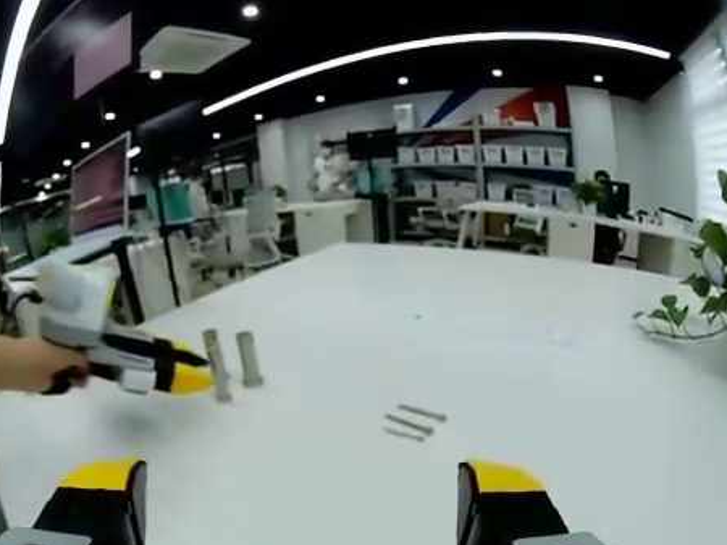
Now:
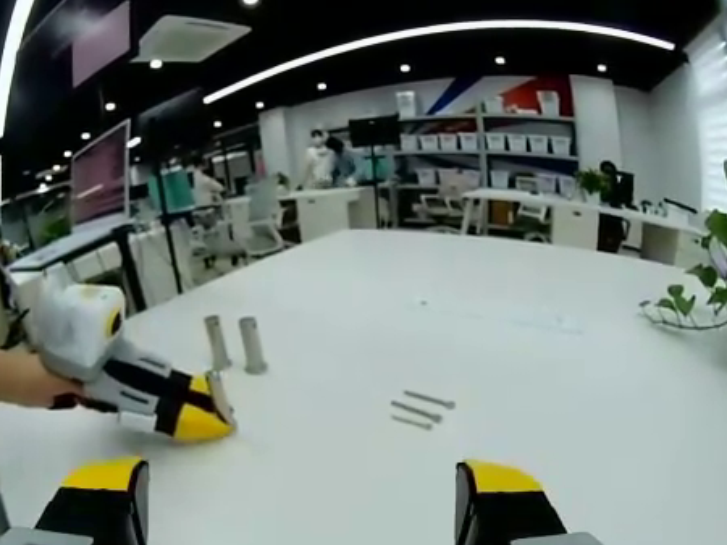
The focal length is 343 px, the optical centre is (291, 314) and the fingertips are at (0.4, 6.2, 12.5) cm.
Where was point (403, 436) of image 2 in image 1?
[397, 449]
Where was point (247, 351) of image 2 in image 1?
[245, 365]
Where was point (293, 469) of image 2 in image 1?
[288, 480]
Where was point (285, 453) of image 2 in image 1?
[280, 464]
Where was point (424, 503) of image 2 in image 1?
[417, 513]
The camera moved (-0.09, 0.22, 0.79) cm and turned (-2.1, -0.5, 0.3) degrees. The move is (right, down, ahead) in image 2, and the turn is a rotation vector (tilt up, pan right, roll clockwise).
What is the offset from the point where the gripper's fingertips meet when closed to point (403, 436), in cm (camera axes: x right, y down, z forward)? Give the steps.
Match in image 1: (397, 449)
Lens distortion: too large to triangulate
Depth by eye ≈ 26.4 cm
Right of the camera ≈ 9.4 cm
Down from the camera ≈ 10.2 cm
From the fingertips = (right, down, depth) - fingertips = (9.4, 10.2, 26.4) - (0.4, 6.2, 12.5) = (9.0, 4.0, 13.9) cm
Would the fingertips close on that exact spot? no
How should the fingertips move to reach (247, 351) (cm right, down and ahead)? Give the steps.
Match in image 1: (245, 365)
Lens distortion: small
Corrected for the turn = (245, 365) rotated by (2.1, 0.5, -0.3) degrees = (248, 352)
Shift in x = 248 - 247 = 1 px, too small to triangulate
Depth by eye ≈ 38.2 cm
Right of the camera = (x - centre x) · depth / focal length = (247 - 291) · 38.2 / 343 = -4.9 cm
Down from the camera = (y - centre y) · depth / focal length = (351 - 314) · 38.2 / 343 = 4.1 cm
From the fingertips = (right, down, depth) - fingertips = (-4.9, 4.1, 38.2) - (0.4, 6.2, 12.5) = (-5.3, -2.1, 25.7) cm
Would the fingertips close on that exact spot? no
